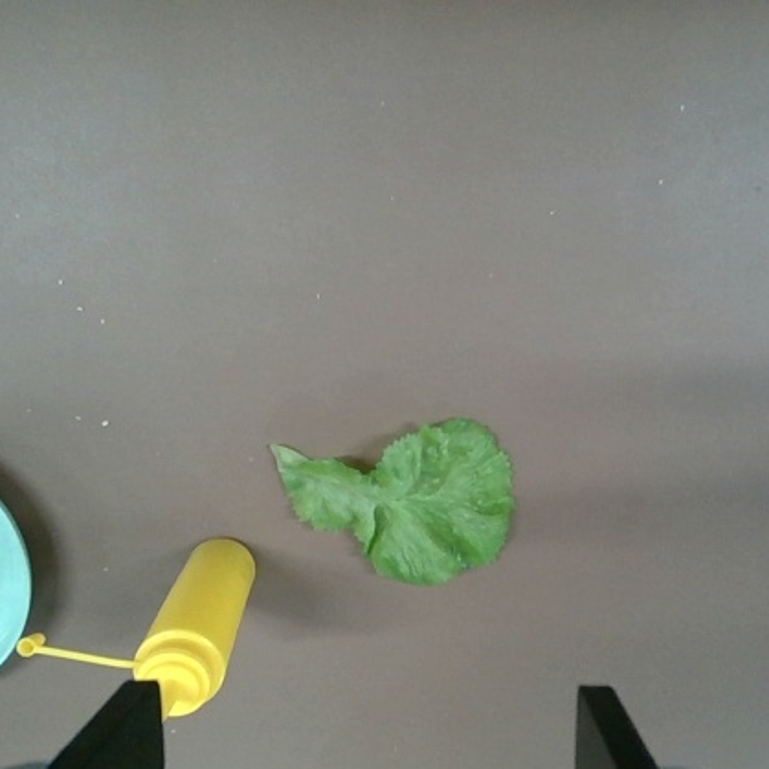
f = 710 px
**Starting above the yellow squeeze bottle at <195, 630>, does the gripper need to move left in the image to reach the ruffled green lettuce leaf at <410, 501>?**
no

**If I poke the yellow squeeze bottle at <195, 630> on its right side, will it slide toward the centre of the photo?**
no

